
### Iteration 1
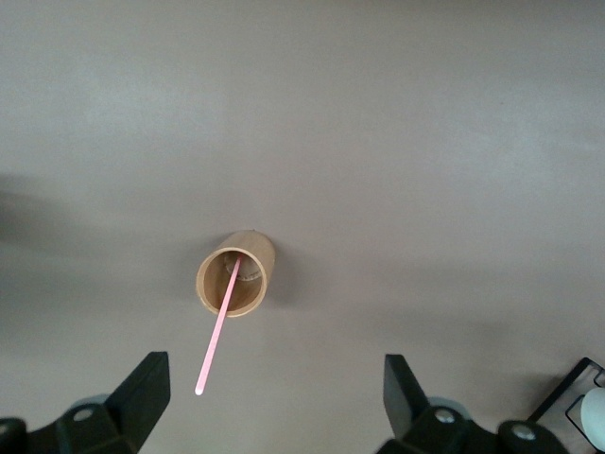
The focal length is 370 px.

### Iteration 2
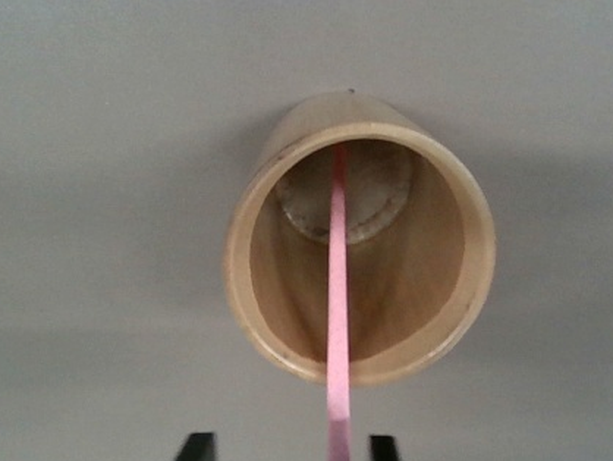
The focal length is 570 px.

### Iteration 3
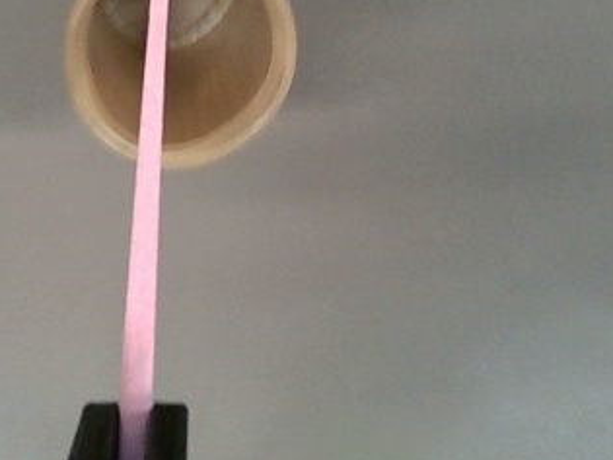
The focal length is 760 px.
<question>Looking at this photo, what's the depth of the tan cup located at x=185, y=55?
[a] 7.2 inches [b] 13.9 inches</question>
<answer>[b] 13.9 inches</answer>
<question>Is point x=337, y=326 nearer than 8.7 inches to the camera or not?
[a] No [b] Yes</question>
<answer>[a] No</answer>
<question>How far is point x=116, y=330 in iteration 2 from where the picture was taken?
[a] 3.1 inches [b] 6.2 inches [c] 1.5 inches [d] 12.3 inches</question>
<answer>[d] 12.3 inches</answer>
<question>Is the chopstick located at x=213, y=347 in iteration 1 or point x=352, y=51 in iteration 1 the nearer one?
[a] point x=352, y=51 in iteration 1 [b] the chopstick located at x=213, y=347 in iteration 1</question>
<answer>[b] the chopstick located at x=213, y=347 in iteration 1</answer>
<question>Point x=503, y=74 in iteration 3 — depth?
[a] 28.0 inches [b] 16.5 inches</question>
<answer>[b] 16.5 inches</answer>
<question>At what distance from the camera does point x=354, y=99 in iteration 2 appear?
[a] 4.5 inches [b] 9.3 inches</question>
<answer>[b] 9.3 inches</answer>
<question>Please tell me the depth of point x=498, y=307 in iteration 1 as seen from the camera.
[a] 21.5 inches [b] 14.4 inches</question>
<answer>[a] 21.5 inches</answer>
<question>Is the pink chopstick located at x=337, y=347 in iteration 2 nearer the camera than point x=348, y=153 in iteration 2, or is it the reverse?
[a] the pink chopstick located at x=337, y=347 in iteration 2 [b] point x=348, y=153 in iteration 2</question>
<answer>[a] the pink chopstick located at x=337, y=347 in iteration 2</answer>
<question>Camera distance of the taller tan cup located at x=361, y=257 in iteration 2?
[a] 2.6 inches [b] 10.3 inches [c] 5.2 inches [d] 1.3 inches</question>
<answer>[b] 10.3 inches</answer>
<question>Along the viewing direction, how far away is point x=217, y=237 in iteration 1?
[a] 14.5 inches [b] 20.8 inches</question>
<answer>[b] 20.8 inches</answer>
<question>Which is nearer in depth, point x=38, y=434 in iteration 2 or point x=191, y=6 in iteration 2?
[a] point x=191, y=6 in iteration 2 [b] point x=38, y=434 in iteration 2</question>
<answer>[a] point x=191, y=6 in iteration 2</answer>
